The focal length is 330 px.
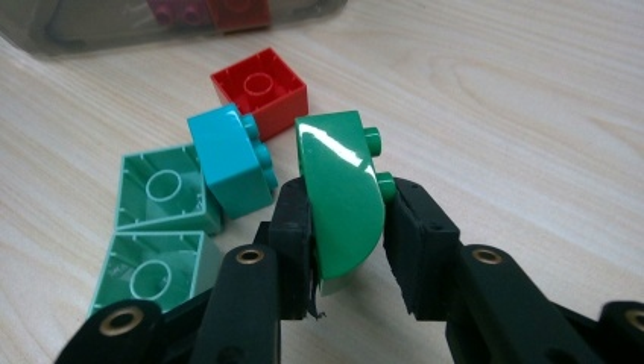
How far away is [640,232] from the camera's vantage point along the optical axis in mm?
132

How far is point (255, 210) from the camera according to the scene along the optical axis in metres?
0.137

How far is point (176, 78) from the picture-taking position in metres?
0.179

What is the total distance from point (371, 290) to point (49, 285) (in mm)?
123

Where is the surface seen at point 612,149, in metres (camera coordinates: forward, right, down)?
(0.152, 0.135, -0.015)

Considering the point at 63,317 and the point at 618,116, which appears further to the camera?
the point at 618,116

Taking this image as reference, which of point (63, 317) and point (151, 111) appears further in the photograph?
point (151, 111)

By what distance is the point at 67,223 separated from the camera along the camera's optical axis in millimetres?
138

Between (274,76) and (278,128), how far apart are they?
0.092ft

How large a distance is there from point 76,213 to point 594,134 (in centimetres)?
23.8

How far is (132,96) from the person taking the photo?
0.567ft

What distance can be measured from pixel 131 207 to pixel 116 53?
0.117 meters

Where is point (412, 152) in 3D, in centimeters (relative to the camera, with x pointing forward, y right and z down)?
(15.2, 4.2, -1.3)

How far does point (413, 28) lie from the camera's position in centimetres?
19.5

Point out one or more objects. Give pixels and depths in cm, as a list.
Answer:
- turquoise brick (230, 160): 11.5 cm
- light green double brick (158, 228): 11.8 cm
- red brick (260, 85): 15.1 cm
- green curved brick (342, 199): 8.4 cm

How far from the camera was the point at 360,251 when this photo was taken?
0.082 metres

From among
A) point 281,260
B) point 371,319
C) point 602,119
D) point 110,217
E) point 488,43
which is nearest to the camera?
point 281,260

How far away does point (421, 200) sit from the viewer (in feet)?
0.277
